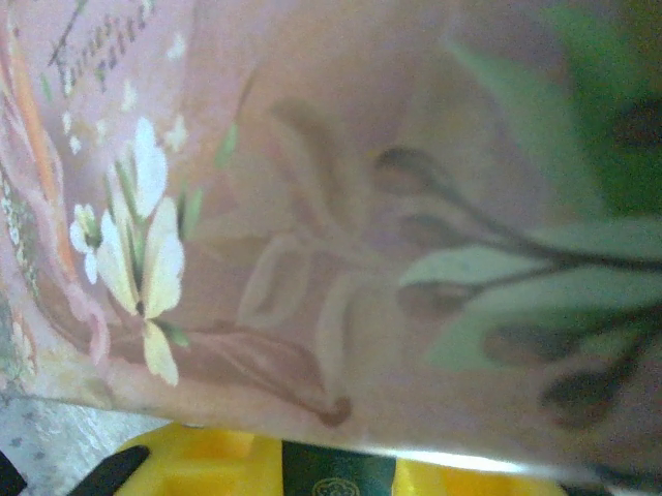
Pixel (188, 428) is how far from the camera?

7.0 centimeters

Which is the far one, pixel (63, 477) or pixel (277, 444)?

pixel (63, 477)

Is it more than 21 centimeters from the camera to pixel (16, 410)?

yes

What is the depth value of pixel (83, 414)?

35.5 centimeters

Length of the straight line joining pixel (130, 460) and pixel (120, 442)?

30.3 centimeters

